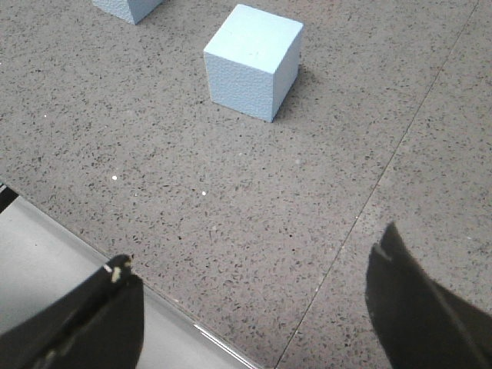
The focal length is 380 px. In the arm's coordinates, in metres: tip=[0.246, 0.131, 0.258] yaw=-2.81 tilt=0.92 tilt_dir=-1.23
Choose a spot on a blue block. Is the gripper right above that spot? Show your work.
Blue block: pixel (251, 54)
Where the gripper would land: (258, 350)
Gap right in the image: about 0.003 m
Gap up in the image: about 0.194 m
Image right, in the arm's axes = (cos(yaw), sin(yaw)) = (cos(-2.81), sin(-2.81)) = (-0.946, -0.326)
Image up, in the arm's axes = (-sin(yaw), cos(yaw)) = (0.326, -0.946)
Move = gap right * image right + gap up * image up = 0.003 * (-0.946, -0.326) + 0.194 * (0.326, -0.946) = (0.060, -0.185) m
Goal = tip + move = (0.246, 0.131) + (0.060, -0.185) = (0.306, -0.054) m
Length of the move = sqrt(0.060^2 + (-0.185)^2) = 0.194 m
Lined up (within 0.02 m)? 0.194 >= 0.02, so no
